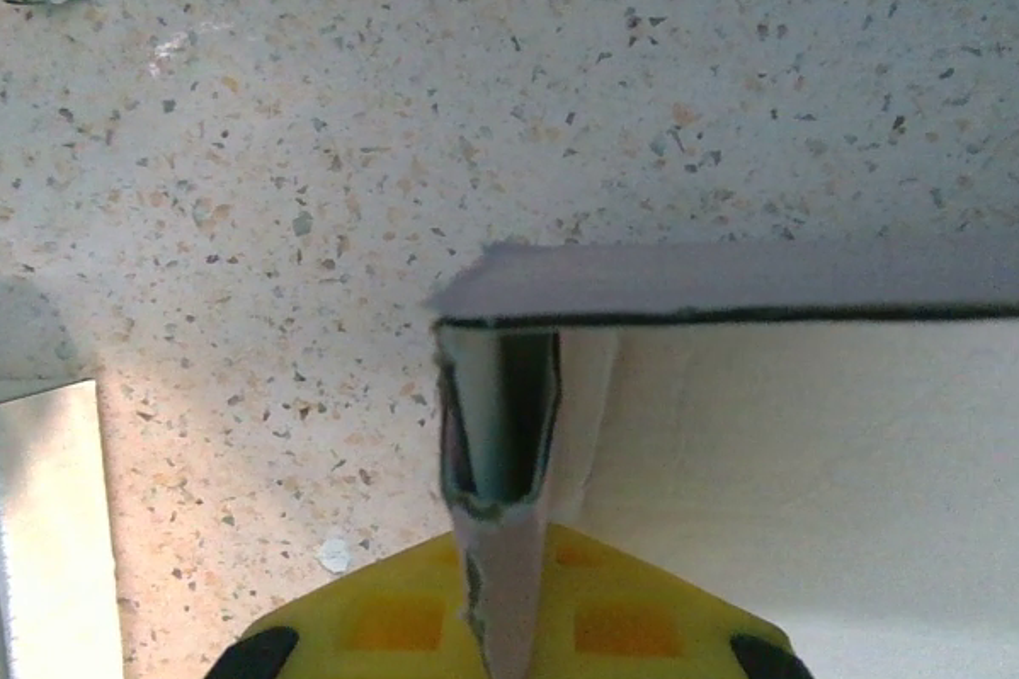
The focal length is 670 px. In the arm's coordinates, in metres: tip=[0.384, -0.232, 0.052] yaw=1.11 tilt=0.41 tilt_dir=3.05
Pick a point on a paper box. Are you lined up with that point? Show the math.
Paper box: pixel (803, 426)
Where the gripper would land: (543, 477)
Gap right in the image: about 0.048 m
Gap up in the image: about 0.013 m
Image right, in the arm's axes = (cos(yaw), sin(yaw)) = (cos(1.11), sin(1.11)) = (0.445, 0.896)
Image up, in the arm's axes = (-sin(yaw), cos(yaw)) = (-0.896, 0.445)
Move = gap right * image right + gap up * image up = 0.048 * (0.445, 0.896) + 0.013 * (-0.896, 0.445) = (0.010, 0.049) m
Target = tip + move = (0.384, -0.232) + (0.010, 0.049) = (0.394, -0.183) m
Distance to move = sqrt(0.010^2 + 0.049^2) = 0.050 m
Lined up (within 0.02 m)? 0.050 >= 0.02, so no
